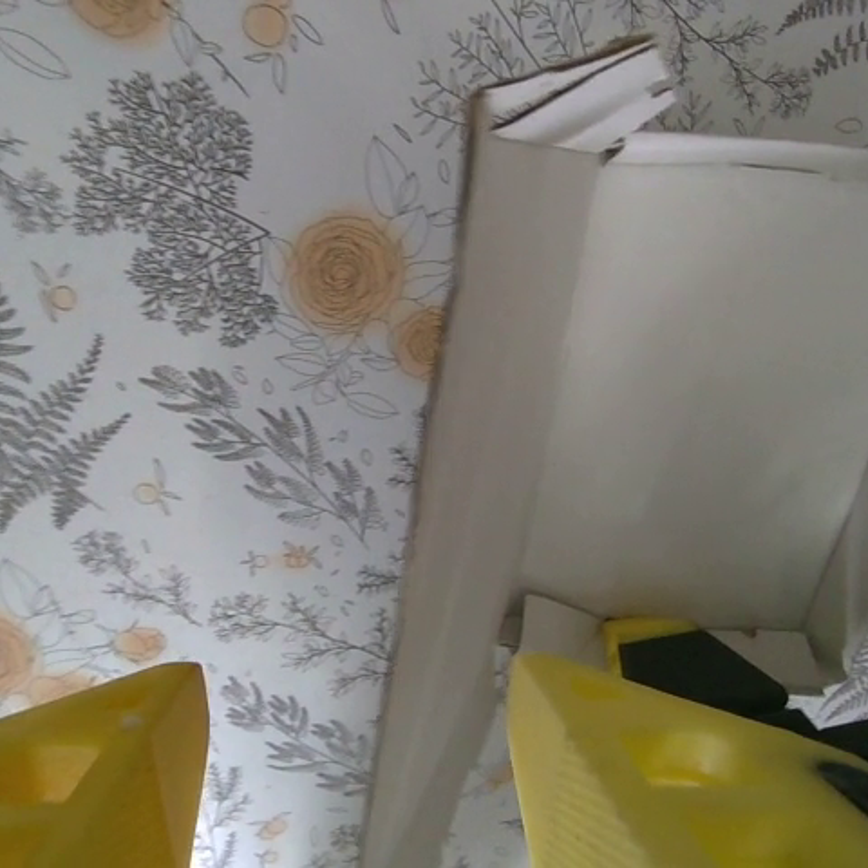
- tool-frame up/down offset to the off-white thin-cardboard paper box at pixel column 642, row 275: up: 1.0cm
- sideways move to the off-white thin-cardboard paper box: right: 11.0cm
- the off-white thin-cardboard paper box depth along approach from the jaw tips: 19.7cm
